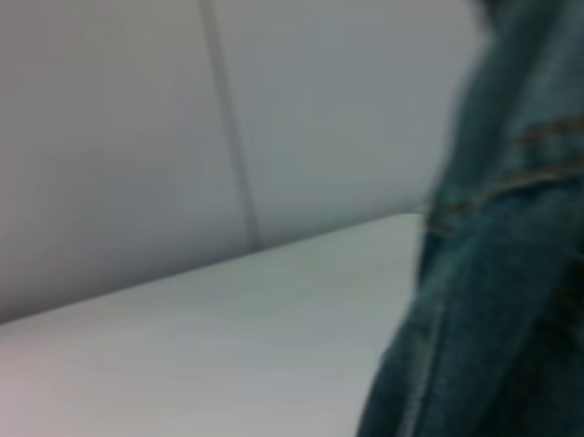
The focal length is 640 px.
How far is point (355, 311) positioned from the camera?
0.504 m

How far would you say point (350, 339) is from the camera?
45.8cm

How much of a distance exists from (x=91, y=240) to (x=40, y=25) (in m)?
0.193

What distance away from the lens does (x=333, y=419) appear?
36.2cm

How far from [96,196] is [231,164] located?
130mm

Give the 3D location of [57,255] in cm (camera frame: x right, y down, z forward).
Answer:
(-21.6, 3.4, 60.5)

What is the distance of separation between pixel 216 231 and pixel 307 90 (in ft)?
0.557

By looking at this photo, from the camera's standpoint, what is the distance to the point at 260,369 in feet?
1.416

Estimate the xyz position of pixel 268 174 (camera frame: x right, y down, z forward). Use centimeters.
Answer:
(-2.4, -4.6, 65.9)

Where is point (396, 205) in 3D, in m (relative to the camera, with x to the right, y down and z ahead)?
(0.121, -0.015, 0.733)

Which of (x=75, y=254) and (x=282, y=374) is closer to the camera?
(x=282, y=374)

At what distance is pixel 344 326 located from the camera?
18.85 inches

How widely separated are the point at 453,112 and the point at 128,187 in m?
0.363

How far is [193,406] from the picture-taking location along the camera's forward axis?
397 millimetres

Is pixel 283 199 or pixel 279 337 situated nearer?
pixel 279 337

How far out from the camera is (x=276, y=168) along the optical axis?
2.168ft

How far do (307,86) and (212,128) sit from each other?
106 mm

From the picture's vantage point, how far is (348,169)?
69.4cm

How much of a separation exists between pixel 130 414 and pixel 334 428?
0.432ft

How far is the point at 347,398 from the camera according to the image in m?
0.381

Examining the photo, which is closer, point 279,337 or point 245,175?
point 279,337
